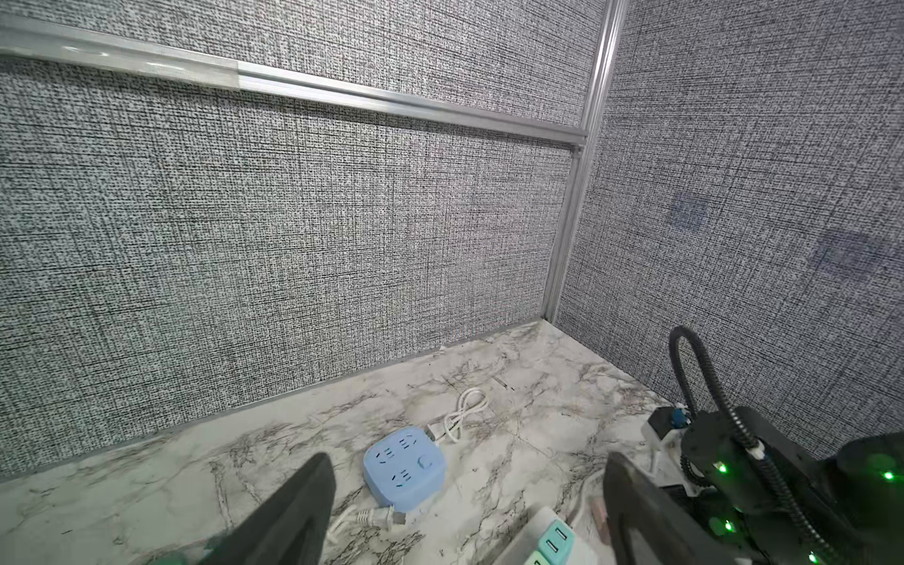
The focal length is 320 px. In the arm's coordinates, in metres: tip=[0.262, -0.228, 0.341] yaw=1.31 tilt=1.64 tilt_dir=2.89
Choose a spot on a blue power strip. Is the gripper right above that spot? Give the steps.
Blue power strip: pixel (403, 462)
Going straight down, the gripper lands: below the image
Offset right in the image: about -0.048 m
Offset up in the image: about 0.245 m
Image right, in the arm's axes = (cos(yaw), sin(yaw)) = (cos(1.31), sin(1.31)) = (0.258, 0.966)
Image up, in the arm's axes = (-sin(yaw), cos(yaw)) = (-0.966, 0.258)
Move = offset right * image right + offset up * image up = -0.048 * (0.258, 0.966) + 0.245 * (-0.966, 0.258) = (-0.249, 0.017) m
Goal = tip + move = (0.262, -0.228) + (-0.249, 0.017) = (0.013, -0.211) m
Length of the move = sqrt((-0.249)^2 + 0.017^2) = 0.250 m
Lined up (within 0.02 m)? 0.250 >= 0.02, so no
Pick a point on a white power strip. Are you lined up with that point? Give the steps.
White power strip: pixel (522, 546)
Going straight down, the gripper lands: below the image
Offset right in the image: about 0.104 m
Offset up in the image: about 0.158 m
Image right, in the arm's axes = (cos(yaw), sin(yaw)) = (cos(1.31), sin(1.31)) = (0.258, 0.966)
Image up, in the arm's axes = (-sin(yaw), cos(yaw)) = (-0.966, 0.258)
Move = offset right * image right + offset up * image up = 0.104 * (0.258, 0.966) + 0.158 * (-0.966, 0.258) = (-0.126, 0.141) m
Goal = tip + move = (0.262, -0.228) + (-0.126, 0.141) = (0.136, -0.087) m
Length of the move = sqrt((-0.126)^2 + 0.141^2) = 0.189 m
Lined up (within 0.02 m)? 0.189 >= 0.02, so no
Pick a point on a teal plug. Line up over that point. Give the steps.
Teal plug: pixel (557, 540)
Going straight down, the gripper lands: below the image
Offset right in the image: about 0.128 m
Offset up in the image: about 0.139 m
Image right, in the arm's axes = (cos(yaw), sin(yaw)) = (cos(1.31), sin(1.31)) = (0.258, 0.966)
Image up, in the arm's axes = (-sin(yaw), cos(yaw)) = (-0.966, 0.258)
Move = offset right * image right + offset up * image up = 0.128 * (0.258, 0.966) + 0.139 * (-0.966, 0.258) = (-0.101, 0.160) m
Goal = tip + move = (0.262, -0.228) + (-0.101, 0.160) = (0.161, -0.068) m
Length of the move = sqrt((-0.101)^2 + 0.160^2) = 0.189 m
Lined up already (within 0.02 m)? 0.189 >= 0.02, so no
